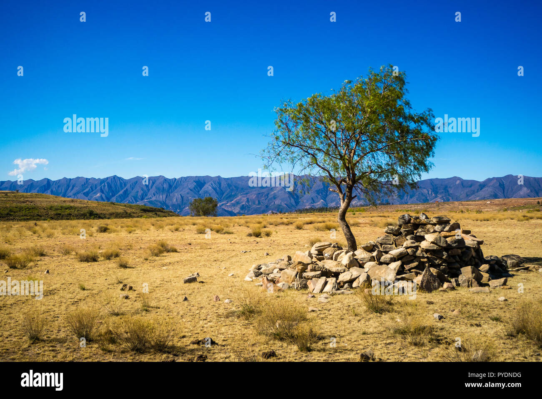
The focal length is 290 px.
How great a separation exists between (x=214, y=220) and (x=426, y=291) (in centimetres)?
4724

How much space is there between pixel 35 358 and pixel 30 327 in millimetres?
1374

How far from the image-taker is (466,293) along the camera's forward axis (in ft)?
32.4

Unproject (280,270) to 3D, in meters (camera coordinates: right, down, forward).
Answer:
(0.48, 3.43, 13.83)

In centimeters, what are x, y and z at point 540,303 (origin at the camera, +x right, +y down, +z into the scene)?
(773, 298, 816)

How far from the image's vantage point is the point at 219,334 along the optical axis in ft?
24.3

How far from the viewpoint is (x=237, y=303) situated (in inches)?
395

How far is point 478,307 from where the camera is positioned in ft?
27.9

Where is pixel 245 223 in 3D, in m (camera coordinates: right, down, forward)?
(-4.12, 3.92, 45.84)

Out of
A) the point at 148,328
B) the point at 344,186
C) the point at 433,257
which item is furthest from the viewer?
the point at 344,186

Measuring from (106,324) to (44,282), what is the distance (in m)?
7.52

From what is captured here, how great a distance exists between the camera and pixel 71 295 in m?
10.9

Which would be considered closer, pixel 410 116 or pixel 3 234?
pixel 410 116

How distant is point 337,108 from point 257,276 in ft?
30.6

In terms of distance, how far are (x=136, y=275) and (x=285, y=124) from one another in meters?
11.0

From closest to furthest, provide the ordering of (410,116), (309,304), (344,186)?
(309,304) → (410,116) → (344,186)

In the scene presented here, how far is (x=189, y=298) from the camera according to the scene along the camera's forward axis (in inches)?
421

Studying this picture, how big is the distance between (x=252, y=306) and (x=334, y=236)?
61.4 ft

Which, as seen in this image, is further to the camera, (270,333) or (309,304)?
(309,304)

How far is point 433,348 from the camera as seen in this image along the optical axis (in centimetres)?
616

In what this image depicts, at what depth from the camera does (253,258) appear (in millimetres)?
18219

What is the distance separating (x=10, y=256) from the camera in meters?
17.3

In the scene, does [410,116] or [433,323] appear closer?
[433,323]
